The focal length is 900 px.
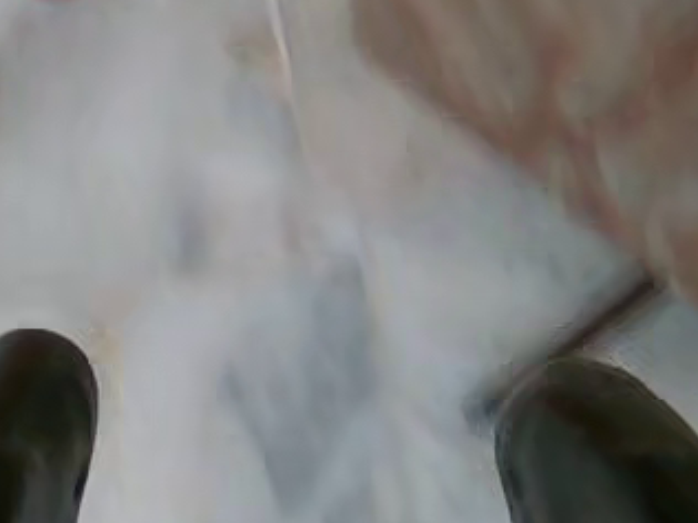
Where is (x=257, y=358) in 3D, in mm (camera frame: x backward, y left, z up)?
(-682, 71, -74)

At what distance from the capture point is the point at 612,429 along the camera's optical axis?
87 mm

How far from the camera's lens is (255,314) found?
69.3 cm

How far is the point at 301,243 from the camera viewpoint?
714 millimetres

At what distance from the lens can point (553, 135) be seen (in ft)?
1.399

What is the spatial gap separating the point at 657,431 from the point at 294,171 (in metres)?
0.659

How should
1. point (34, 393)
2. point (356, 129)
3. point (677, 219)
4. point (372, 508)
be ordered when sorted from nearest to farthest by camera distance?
point (34, 393) → point (677, 219) → point (372, 508) → point (356, 129)

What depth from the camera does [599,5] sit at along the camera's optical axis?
35.0cm

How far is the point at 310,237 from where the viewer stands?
2.350ft

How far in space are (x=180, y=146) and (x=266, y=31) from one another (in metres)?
0.127

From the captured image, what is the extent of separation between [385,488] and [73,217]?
0.325 m

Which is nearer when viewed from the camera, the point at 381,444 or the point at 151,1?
the point at 381,444

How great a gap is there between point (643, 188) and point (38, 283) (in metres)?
0.467

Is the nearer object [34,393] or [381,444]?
[34,393]

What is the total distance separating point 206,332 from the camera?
0.686m

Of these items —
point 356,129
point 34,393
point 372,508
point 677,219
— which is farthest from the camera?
point 356,129

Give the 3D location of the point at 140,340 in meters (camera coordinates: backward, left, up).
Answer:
(-0.681, 0.162, -0.061)

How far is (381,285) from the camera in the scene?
0.707 m

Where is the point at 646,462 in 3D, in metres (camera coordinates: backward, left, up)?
(-0.080, -0.025, -0.017)

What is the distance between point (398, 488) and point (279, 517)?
9.0cm

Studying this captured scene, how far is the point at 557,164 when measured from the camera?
1.447 ft

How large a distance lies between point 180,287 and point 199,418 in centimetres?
10.5
